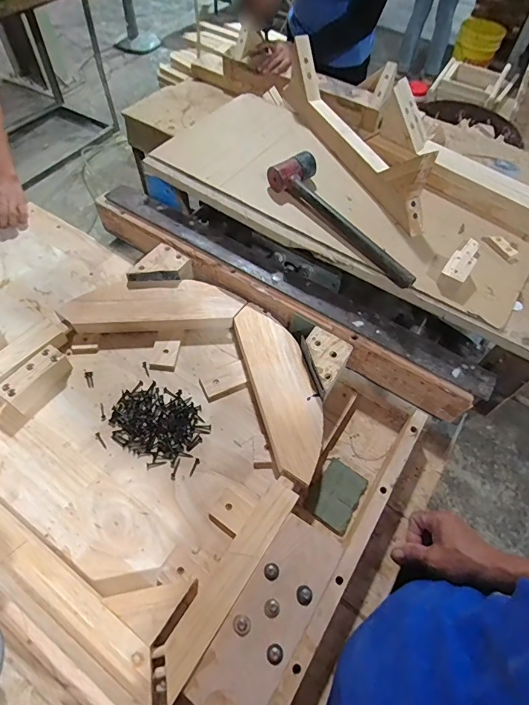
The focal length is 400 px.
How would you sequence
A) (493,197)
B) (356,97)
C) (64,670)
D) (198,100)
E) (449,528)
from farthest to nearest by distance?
1. (198,100)
2. (356,97)
3. (493,197)
4. (449,528)
5. (64,670)

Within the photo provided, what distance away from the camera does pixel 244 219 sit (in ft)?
2.37

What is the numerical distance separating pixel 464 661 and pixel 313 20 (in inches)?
66.55

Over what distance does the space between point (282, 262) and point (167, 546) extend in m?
0.52

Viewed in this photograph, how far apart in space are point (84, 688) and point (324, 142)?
0.92 m

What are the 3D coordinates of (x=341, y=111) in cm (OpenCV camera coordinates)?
(22.8, -71.7, 119.1)

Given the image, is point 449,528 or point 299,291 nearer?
point 449,528

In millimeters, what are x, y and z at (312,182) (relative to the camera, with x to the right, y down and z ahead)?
(89, -316, 747)

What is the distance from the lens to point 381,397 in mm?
710

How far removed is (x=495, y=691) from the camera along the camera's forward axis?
0.767 feet

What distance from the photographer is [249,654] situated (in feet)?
1.50

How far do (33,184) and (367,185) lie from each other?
2.24 m

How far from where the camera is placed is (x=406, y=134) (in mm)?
737

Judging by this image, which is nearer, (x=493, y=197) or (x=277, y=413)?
(x=277, y=413)

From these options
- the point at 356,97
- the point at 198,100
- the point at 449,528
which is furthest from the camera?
the point at 198,100

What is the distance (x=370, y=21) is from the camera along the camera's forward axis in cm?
127.3

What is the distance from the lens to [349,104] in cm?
117.5

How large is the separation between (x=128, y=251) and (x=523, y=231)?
2.524 feet

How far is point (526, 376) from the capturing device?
2.020 feet

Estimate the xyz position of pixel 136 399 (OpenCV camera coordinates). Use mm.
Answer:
(-211, 77, 662)

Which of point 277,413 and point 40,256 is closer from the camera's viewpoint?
point 277,413

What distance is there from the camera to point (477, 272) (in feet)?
2.12

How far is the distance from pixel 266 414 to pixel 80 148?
96.69 inches
